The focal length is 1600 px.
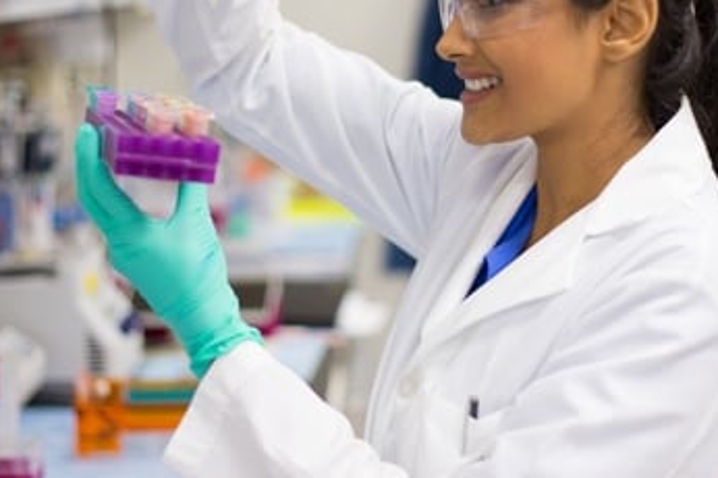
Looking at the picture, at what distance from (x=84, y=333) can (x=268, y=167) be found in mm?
2200

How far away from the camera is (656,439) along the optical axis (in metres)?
1.45

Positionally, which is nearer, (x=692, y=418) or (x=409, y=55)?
(x=692, y=418)

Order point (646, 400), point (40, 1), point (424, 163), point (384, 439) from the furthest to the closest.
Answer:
point (40, 1) → point (424, 163) → point (384, 439) → point (646, 400)

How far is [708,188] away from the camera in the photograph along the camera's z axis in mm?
1628

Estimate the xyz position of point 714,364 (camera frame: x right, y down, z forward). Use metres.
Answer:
(0.33, 0.12, 1.49)

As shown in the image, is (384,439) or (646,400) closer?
(646,400)

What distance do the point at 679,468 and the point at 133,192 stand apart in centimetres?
58

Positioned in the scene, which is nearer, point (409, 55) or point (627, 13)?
point (627, 13)

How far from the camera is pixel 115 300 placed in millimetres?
2991

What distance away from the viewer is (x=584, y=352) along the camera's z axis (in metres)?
1.49

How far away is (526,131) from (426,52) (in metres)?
3.34

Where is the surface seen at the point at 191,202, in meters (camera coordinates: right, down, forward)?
(-0.16, -0.04, 1.56)

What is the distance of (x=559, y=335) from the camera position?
5.16ft

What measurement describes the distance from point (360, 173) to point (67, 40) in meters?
2.32

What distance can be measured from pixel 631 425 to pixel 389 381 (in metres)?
0.40

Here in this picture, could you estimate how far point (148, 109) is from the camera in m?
1.56

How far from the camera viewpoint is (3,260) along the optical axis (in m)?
2.94

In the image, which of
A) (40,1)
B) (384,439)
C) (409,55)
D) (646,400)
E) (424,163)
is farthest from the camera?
(409,55)

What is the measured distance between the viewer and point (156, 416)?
257 cm

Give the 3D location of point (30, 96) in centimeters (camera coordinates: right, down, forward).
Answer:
(-77, -33, 376)

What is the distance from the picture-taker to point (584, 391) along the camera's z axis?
1444 mm

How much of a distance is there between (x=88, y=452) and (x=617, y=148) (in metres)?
1.09
